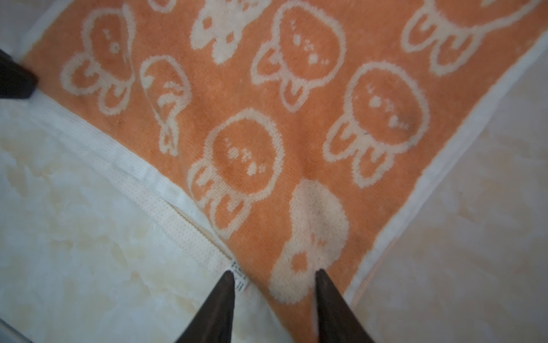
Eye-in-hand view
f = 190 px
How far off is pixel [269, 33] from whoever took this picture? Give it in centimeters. roughly 11.8 centimeters
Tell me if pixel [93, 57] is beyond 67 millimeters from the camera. yes
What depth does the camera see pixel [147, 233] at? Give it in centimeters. roughly 12.8 centimeters
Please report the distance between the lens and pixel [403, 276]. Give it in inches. roughly 4.2 inches
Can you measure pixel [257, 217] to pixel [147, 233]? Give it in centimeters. roughly 8.1 centimeters
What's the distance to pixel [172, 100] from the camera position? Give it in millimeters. roughly 115 millimeters
